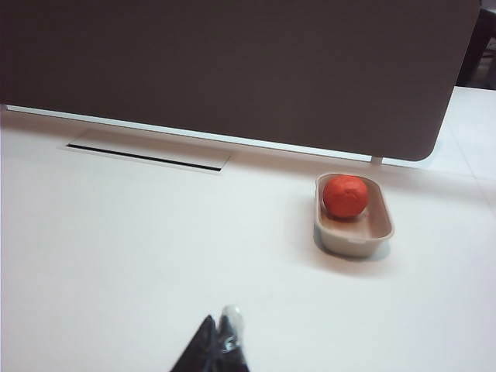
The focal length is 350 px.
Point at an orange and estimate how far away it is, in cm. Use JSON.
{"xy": [344, 195], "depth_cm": 56.5}
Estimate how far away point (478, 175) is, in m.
0.753
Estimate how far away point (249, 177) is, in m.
0.715
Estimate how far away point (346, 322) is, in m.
0.432
